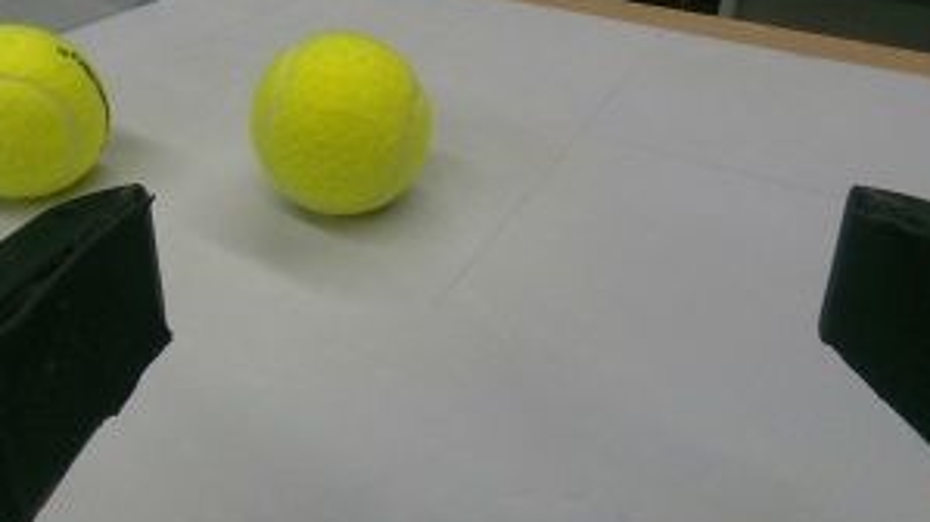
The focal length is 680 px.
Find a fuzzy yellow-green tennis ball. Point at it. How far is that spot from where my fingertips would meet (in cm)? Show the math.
Where the fingertips would meet: at (487, 228), depth ≈ 11.2 cm
Fuzzy yellow-green tennis ball: at (10, 107), depth ≈ 23.2 cm
Ahead = object depth − fingertip depth = 23.2 − 11.2 = 12.0 cm
Right of the fingertips ≈ -15.5 cm
Down from the fingertips ≈ -3.5 cm
Total distance = √(ahead² + right² + down²) = √(12.0² + (-15.5)² + (-3.5)²) = 19.9 cm
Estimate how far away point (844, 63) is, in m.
0.377
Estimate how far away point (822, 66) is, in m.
0.371
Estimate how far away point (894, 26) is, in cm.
137.5
